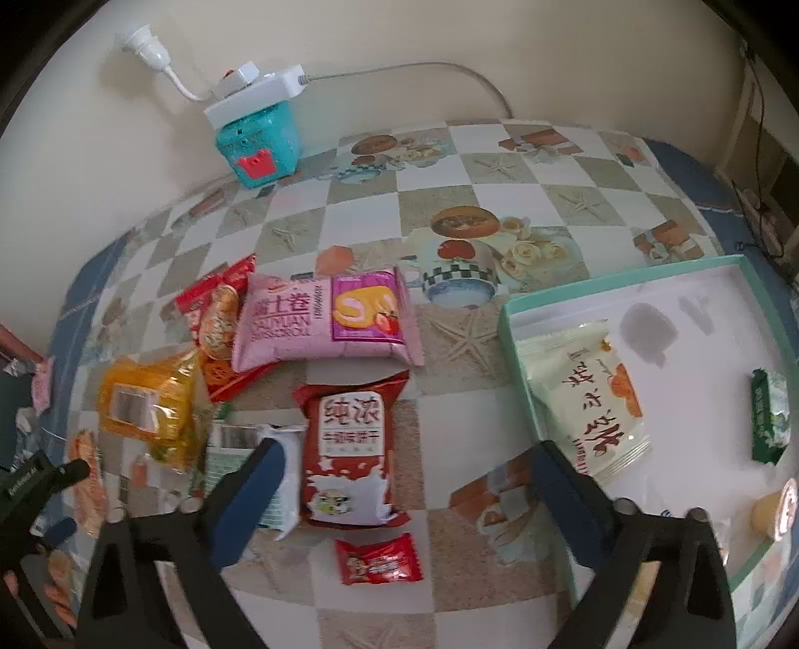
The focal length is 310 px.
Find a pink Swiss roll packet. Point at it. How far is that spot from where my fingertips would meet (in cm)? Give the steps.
Where the fingertips would meet: at (407, 436), depth ≈ 12.9 cm
Pink Swiss roll packet: at (325, 314), depth ≈ 15.2 cm
Forward = object depth - fingertip depth = 15.2 - 12.9 = 2.3 cm
Right of the fingertips ≈ -4.2 cm
Down from the fingertips ≈ -5.6 cm
Total distance = √(forward² + right² + down²) = √(2.3² + (-4.2)² + (-5.6)²) = 7.4 cm
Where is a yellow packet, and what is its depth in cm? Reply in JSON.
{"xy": [149, 405], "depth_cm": 12.4}
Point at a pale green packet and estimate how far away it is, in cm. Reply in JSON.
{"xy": [588, 394], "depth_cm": 13.3}
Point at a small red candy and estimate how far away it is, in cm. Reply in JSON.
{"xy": [379, 558], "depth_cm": 12.2}
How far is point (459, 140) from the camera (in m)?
0.274
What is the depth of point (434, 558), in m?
0.129
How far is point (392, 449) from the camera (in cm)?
14.6
